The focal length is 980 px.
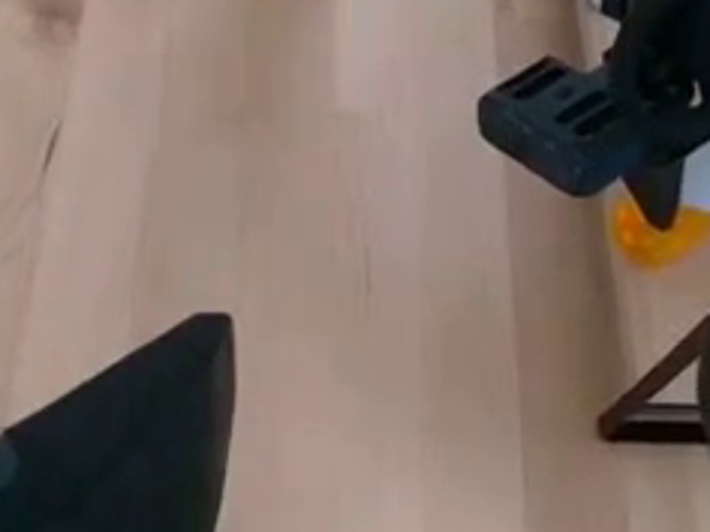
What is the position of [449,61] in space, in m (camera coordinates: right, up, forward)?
(0.056, 0.120, 0.560)

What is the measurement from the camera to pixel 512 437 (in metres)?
0.467

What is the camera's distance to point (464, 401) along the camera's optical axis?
47.2cm

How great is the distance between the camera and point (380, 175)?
0.521 m

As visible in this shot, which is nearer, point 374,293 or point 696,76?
point 696,76

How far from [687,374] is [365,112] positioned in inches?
8.70

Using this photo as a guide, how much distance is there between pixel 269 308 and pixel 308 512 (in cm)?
10.0

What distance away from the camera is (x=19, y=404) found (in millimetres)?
446

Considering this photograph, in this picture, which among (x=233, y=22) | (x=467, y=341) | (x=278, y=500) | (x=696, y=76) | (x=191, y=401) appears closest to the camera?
(x=191, y=401)

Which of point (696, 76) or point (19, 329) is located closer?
point (696, 76)

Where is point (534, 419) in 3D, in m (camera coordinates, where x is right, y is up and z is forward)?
(0.086, -0.073, 0.471)

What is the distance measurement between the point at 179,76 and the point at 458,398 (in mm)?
231

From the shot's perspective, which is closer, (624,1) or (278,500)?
(624,1)

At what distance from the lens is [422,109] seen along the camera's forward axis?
0.543 metres

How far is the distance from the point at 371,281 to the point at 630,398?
13.8cm

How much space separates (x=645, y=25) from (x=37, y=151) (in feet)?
1.043

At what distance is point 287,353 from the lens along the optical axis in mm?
472

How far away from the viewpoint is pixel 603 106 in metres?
0.328

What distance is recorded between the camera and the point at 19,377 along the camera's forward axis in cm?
45.0

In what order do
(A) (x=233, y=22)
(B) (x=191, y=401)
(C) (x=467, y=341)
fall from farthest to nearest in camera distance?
(A) (x=233, y=22) > (C) (x=467, y=341) > (B) (x=191, y=401)

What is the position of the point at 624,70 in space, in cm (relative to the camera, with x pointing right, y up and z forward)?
(9.3, 6.7, 32.8)

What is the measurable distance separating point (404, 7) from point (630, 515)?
0.310 m

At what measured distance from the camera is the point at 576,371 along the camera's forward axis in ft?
1.591
